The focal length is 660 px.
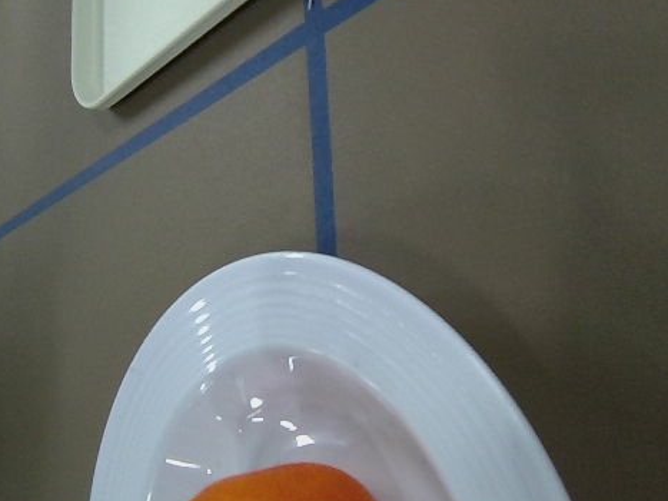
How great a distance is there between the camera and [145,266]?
0.340 m

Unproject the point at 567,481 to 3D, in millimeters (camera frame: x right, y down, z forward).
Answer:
(61, 60, 168)

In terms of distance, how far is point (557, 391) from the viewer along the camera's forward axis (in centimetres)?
17.4

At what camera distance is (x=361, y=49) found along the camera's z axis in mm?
245

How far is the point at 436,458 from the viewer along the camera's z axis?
159 mm

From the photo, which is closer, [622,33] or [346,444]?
[622,33]

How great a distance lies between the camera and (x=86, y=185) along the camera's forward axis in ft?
1.316

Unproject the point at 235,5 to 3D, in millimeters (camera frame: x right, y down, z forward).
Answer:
(-43, -106, 294)

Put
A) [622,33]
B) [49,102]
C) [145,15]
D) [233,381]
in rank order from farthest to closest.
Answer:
[49,102]
[145,15]
[233,381]
[622,33]

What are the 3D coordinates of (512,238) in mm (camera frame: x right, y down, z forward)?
(51, -3, 190)

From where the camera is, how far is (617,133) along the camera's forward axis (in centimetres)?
17.3

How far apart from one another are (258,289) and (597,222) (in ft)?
0.340

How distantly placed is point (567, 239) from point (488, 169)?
0.034m

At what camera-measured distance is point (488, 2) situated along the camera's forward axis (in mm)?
208

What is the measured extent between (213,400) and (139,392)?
0.037 meters

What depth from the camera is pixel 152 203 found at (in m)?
0.341

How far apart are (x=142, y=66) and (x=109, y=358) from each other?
0.153m

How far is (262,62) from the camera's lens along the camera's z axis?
288 millimetres

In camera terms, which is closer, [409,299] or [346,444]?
[409,299]

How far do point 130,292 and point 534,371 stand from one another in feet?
0.763

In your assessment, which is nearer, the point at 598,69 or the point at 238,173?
the point at 598,69

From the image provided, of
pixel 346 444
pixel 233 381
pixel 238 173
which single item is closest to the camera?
pixel 346 444
